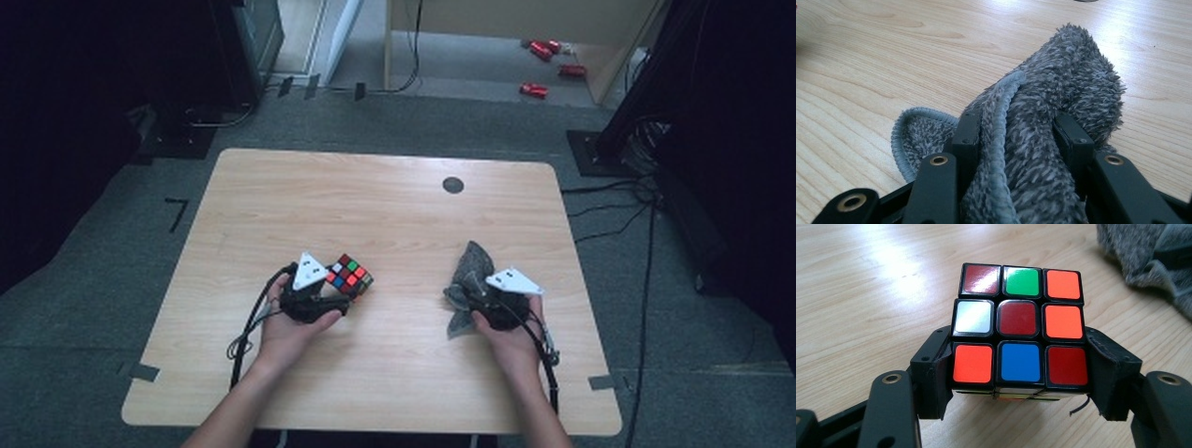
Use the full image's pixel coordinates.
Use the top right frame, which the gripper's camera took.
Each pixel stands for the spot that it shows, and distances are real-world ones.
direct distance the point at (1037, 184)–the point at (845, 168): 0.116 meters.
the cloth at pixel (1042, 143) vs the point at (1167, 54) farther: The point at (1167, 54).
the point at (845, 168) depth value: 0.124 meters.
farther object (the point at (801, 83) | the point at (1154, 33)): The point at (1154, 33).
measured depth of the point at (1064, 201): 0.064 meters.
